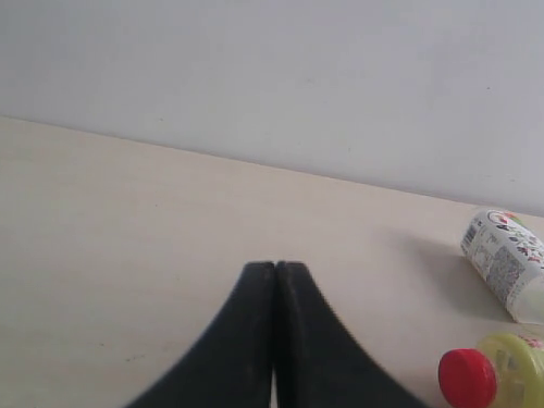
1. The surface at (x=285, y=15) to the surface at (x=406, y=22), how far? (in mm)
I get 146 millimetres.
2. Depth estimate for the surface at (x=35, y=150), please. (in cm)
Depth: 59.9 centimetres.
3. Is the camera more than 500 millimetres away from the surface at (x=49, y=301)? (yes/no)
no
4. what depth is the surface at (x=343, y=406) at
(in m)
I'd estimate 0.068 metres.
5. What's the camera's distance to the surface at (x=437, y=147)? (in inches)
Its depth is about 28.5 inches.
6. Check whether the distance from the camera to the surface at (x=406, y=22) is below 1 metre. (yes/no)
yes
